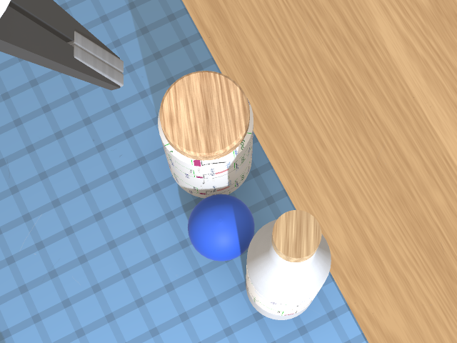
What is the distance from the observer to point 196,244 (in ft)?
2.402

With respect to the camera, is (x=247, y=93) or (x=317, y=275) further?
(x=247, y=93)

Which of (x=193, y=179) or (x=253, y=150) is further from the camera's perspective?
(x=253, y=150)

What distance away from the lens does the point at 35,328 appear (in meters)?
0.756

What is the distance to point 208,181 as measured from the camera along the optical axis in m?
0.718

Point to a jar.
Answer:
(207, 133)

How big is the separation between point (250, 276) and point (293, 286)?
4.1cm

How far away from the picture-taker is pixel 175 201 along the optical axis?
2.569 feet

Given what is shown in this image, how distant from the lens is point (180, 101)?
66.8 centimetres

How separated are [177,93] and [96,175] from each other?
0.518 ft

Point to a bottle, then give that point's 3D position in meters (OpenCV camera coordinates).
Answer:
(287, 265), at (0.038, 0.060, 0.567)

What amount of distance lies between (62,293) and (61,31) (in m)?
0.372

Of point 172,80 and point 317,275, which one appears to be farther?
point 172,80

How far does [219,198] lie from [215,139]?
0.288 feet

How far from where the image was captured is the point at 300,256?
536mm

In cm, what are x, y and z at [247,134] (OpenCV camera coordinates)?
(1.5, -2.8, 67.8)

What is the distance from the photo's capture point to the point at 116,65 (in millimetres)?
479

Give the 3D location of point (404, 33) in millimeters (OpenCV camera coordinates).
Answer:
(353, -275, 1769)

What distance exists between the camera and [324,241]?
625 millimetres
